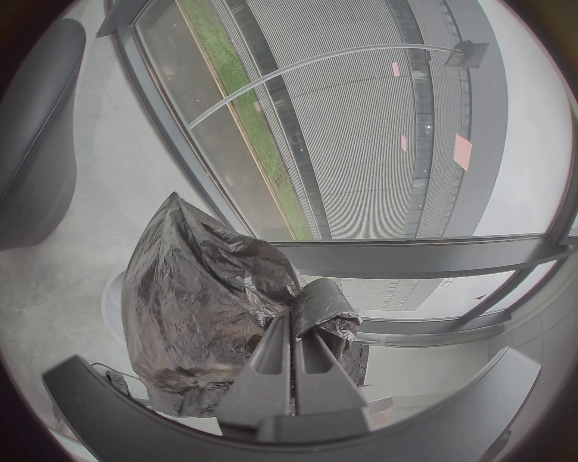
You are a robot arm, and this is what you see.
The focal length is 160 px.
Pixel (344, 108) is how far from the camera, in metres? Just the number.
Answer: 0.35
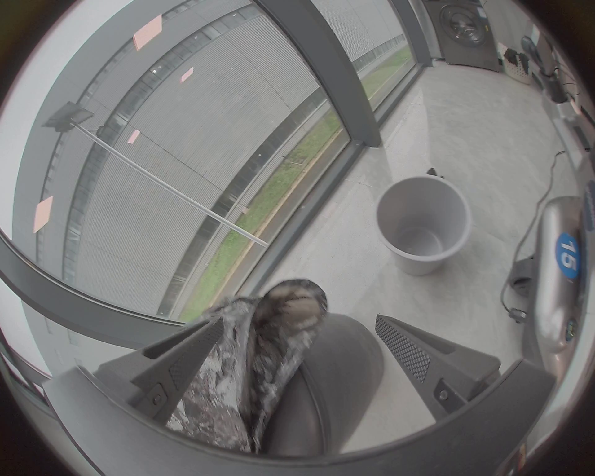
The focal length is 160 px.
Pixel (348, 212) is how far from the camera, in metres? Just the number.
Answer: 0.70
